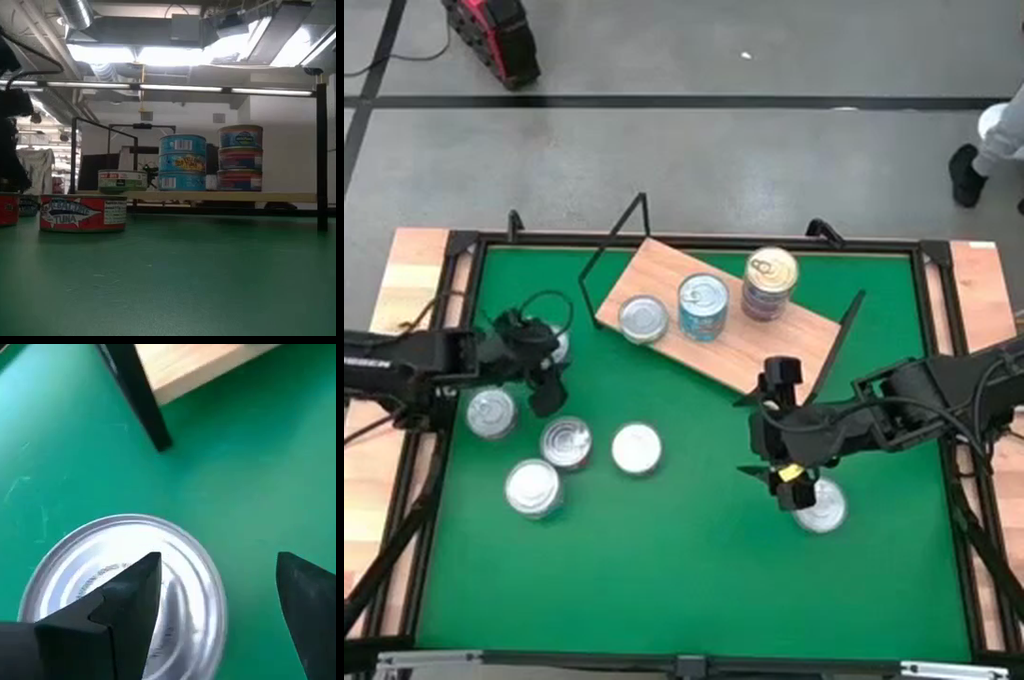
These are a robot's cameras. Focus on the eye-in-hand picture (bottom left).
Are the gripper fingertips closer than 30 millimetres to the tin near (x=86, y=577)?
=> No
